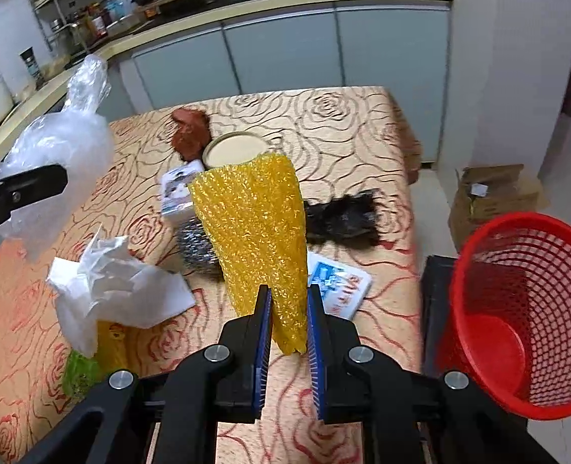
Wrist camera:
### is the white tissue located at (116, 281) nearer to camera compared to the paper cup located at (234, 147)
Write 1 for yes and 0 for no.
1

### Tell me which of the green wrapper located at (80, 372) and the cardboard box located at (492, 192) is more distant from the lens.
The cardboard box

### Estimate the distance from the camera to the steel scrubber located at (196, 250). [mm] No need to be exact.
249 millimetres

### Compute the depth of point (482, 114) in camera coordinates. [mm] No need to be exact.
711 millimetres

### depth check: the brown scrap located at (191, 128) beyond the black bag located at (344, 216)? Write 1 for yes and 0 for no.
1

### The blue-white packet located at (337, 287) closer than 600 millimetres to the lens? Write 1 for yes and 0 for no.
1

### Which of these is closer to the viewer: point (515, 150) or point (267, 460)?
Point (267, 460)

